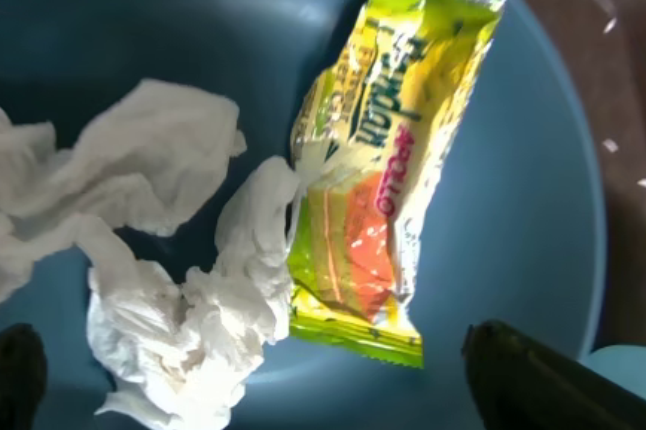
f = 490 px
To reach the yellow-green wrapper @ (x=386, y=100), the hand has to go right.
Along the tool axis, the yellow-green wrapper sits beyond the tool tip by 0.093 m.
To be aimed dead at the yellow-green wrapper, I should move in my camera view up.
